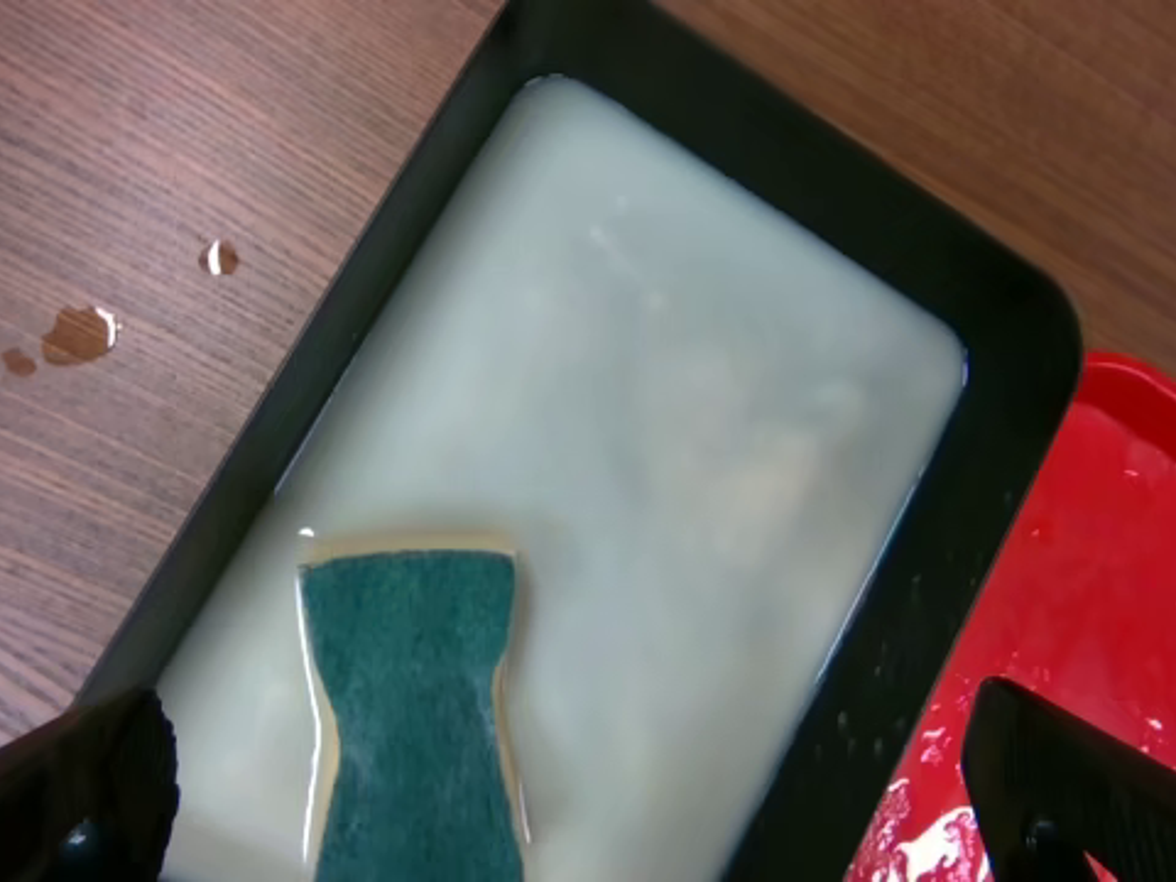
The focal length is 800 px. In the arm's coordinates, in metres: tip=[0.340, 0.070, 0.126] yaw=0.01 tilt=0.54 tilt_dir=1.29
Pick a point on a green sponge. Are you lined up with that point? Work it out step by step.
Green sponge: at (407, 603)
Going straight down, the gripper lands at: (492, 603)
Gap right in the image ≈ -0.021 m
Gap up in the image ≈ 0.000 m
Image right, in the arm's axes = (cos(yaw), sin(yaw)) = (cos(0.01), sin(0.01)) = (1.000, 0.010)
Image up, in the arm's axes = (-sin(yaw), cos(yaw)) = (-0.010, 1.000)
Move = gap right · image right + gap up · image up = -0.021 · (1.000, 0.010) + 0.000 · (-0.010, 1.000) = (-0.021, 0.000) m
New position = tip + move = (0.340, 0.070) + (-0.021, 0.000) = (0.319, 0.070) m
Distance to move = √((-0.021)² + 0.000²) = 0.021 m
Lined up (within 0.02 m)? 0.021 ≥ 0.02, so no
